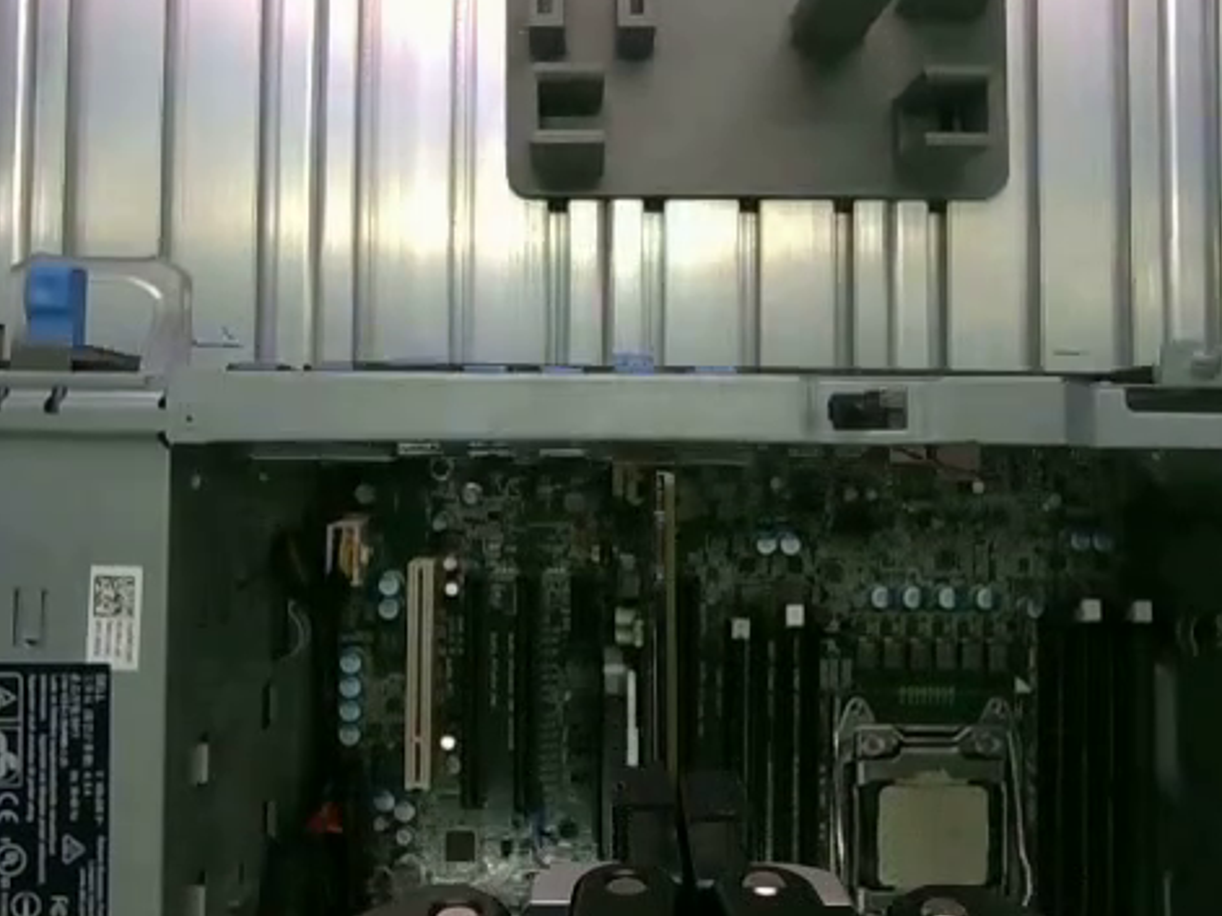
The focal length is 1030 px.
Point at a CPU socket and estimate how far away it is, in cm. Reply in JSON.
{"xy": [930, 823], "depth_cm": 39.4}
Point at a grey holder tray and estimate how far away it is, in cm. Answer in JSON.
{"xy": [758, 19], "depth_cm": 42.3}
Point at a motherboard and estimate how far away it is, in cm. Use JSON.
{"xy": [535, 561], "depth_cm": 40.0}
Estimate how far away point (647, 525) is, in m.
0.402
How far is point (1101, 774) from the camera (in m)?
0.402
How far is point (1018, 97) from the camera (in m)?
0.433
